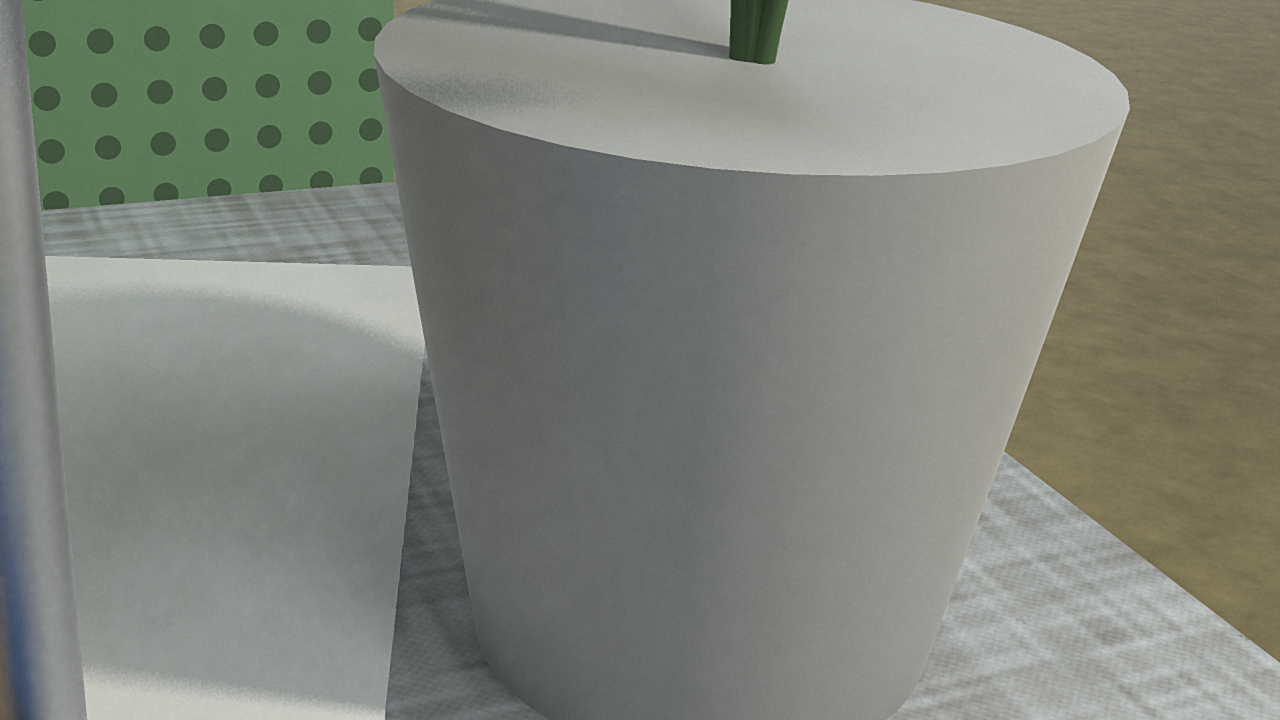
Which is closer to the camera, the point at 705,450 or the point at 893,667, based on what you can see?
the point at 705,450

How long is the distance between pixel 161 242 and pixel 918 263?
28.9cm

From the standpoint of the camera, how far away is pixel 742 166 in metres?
0.214

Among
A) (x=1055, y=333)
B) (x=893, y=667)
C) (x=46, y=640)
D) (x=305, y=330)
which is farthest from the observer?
(x=1055, y=333)

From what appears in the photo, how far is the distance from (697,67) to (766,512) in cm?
6.8

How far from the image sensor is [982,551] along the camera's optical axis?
33.7 centimetres

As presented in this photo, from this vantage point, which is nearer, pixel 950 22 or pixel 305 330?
pixel 950 22

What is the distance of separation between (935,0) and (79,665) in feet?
15.497

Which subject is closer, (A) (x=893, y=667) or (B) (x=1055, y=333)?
(A) (x=893, y=667)

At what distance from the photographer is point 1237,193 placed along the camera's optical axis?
331.4 cm

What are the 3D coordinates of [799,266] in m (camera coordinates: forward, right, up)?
(0.220, 0.021, 0.012)

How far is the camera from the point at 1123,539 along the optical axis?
6.731 feet

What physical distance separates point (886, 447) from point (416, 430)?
15.2cm

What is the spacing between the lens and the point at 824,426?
0.236m

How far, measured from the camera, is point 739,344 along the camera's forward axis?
0.745 feet

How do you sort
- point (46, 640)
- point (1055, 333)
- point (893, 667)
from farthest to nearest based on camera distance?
point (1055, 333), point (893, 667), point (46, 640)

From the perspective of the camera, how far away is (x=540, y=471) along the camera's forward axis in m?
0.251

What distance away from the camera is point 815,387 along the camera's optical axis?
232 mm

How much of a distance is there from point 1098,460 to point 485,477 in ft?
6.808

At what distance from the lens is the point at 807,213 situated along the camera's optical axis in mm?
216

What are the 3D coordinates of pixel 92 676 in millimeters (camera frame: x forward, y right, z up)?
(279, -89, -52)

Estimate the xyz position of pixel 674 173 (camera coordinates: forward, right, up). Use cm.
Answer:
(21.4, 0.4, 2.3)

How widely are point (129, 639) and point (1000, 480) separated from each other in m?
0.181
